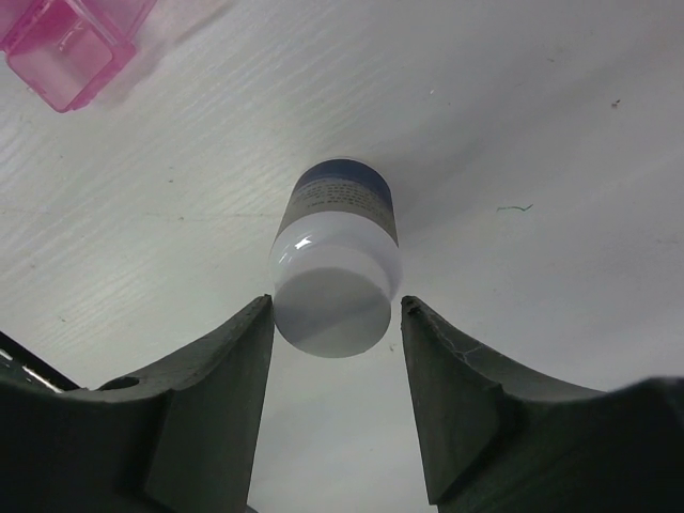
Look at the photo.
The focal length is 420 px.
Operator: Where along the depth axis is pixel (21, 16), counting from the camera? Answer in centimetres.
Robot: Roughly 15.1 cm
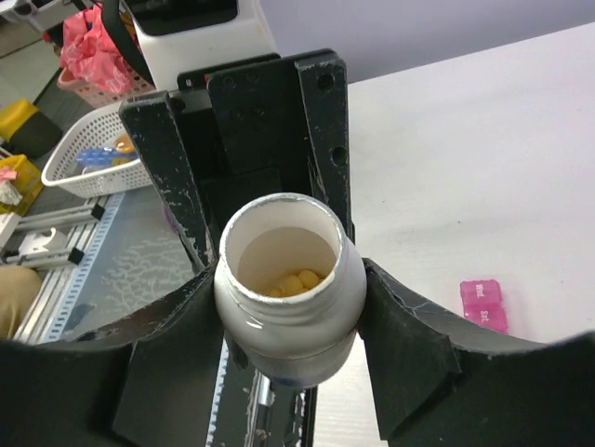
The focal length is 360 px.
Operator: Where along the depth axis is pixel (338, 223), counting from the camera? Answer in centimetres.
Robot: Roughly 11.5 cm
